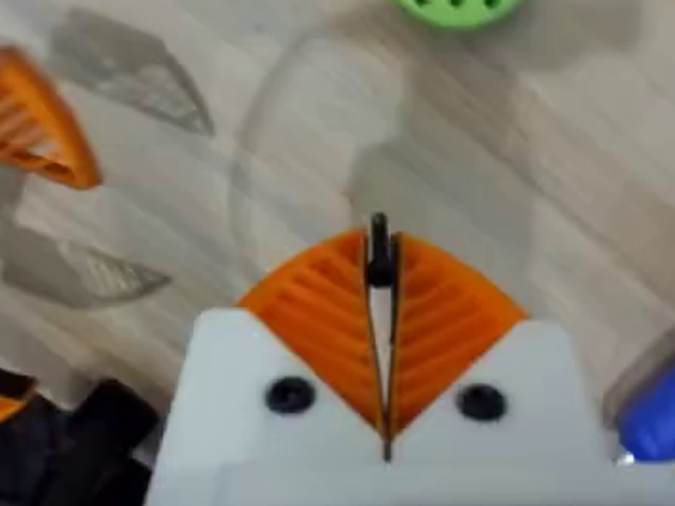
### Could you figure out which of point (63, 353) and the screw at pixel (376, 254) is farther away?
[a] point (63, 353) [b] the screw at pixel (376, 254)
[a] point (63, 353)

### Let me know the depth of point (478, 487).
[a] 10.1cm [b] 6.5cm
[a] 10.1cm

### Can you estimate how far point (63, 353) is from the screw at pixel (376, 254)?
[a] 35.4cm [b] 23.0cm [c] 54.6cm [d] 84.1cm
[a] 35.4cm

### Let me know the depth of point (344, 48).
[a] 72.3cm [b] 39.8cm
[b] 39.8cm

